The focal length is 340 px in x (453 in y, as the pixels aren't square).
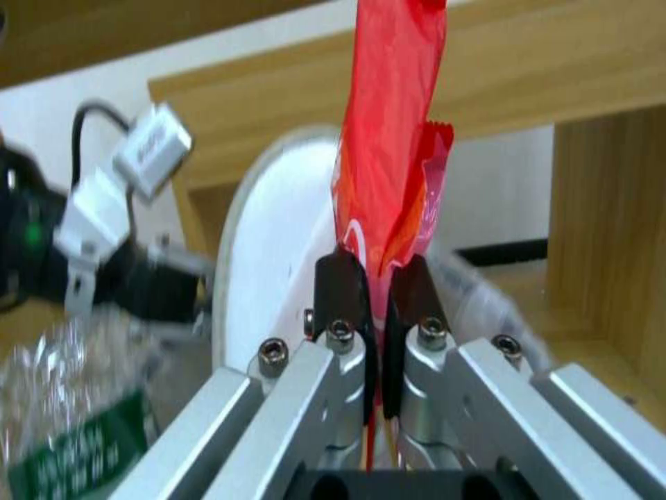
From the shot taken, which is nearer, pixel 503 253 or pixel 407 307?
pixel 407 307

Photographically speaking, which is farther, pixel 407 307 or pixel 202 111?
pixel 202 111

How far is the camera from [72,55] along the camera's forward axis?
2.263ft

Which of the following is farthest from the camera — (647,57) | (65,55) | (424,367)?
(65,55)

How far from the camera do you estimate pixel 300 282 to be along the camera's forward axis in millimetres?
155

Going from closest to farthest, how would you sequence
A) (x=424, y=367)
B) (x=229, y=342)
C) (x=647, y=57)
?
(x=424, y=367), (x=229, y=342), (x=647, y=57)

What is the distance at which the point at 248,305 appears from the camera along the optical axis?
0.16 metres

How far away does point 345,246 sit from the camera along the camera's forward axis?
0.12 m

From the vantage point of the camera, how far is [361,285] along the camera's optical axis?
0.11 meters

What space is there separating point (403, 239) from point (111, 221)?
152 mm

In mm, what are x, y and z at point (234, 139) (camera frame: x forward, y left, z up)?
(297, 89, 72)

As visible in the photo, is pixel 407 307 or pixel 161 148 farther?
pixel 161 148

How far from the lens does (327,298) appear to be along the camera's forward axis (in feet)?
0.34

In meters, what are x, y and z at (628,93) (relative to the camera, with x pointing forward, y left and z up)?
(0.258, -0.225, 0.089)

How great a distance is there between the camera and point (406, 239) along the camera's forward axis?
0.12 metres

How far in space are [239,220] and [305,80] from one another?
5.76 inches

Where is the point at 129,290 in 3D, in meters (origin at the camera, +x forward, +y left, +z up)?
(0.180, 0.111, -0.017)

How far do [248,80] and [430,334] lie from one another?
24.8cm

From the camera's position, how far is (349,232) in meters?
0.12

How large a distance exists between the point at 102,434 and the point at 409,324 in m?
0.14

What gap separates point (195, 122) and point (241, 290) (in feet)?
0.60

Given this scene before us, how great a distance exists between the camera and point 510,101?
268mm

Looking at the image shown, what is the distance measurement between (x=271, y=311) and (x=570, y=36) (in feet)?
0.88
